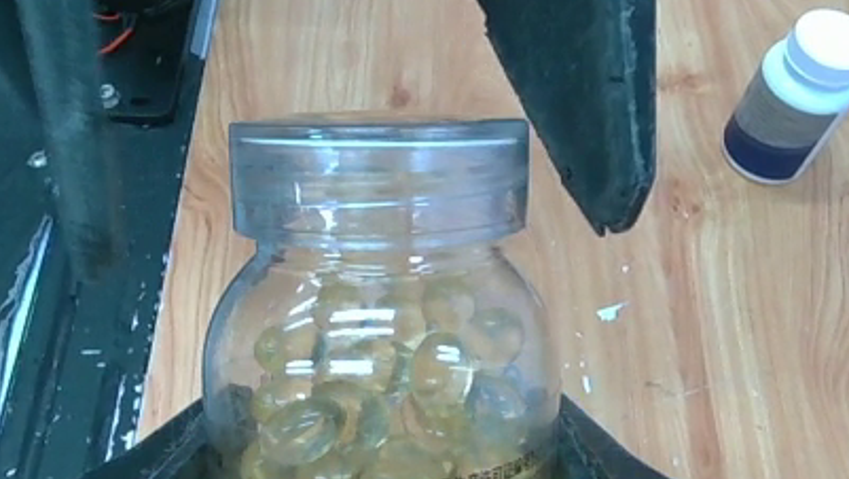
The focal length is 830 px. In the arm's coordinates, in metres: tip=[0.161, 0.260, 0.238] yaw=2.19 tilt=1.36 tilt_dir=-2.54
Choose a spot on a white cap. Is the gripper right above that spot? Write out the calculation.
White cap: pixel (828, 47)
Going straight down, the gripper lands at: (389, 410)
Gap right in the image ≈ 0.209 m
Gap up in the image ≈ 0.239 m
Image right, in the arm's axes = (cos(yaw), sin(yaw)) = (cos(2.19), sin(2.19)) = (-0.580, 0.814)
Image up, in the arm's axes = (-sin(yaw), cos(yaw)) = (-0.814, -0.580)
Move = gap right × image right + gap up × image up = 0.209 × (-0.580, 0.814) + 0.239 × (-0.814, -0.580) = (-0.316, 0.032) m
New position = tip + move = (0.161, 0.260) + (-0.316, 0.032) = (-0.155, 0.292) m
Distance to move = √((-0.316)² + 0.032²) = 0.318 m
Lined up (within 0.02 m)? 0.318 ≥ 0.02, so no
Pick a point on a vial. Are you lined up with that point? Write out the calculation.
Vial: pixel (805, 85)
Going straight down, the gripper lands at: (389, 410)
Gap right in the image ≈ 0.204 m
Gap up in the image ≈ 0.231 m
Image right, in the arm's axes = (cos(yaw), sin(yaw)) = (cos(2.19), sin(2.19)) = (-0.580, 0.814)
Image up, in the arm's axes = (-sin(yaw), cos(yaw)) = (-0.814, -0.580)
Move = gap right × image right + gap up × image up = 0.204 × (-0.580, 0.814) + 0.231 × (-0.814, -0.580) = (-0.306, 0.032) m
New position = tip + move = (0.161, 0.260) + (-0.306, 0.032) = (-0.145, 0.292) m
Distance to move = √((-0.306)² + 0.032²) = 0.308 m
Lined up (within 0.02 m)? 0.308 ≥ 0.02, so no
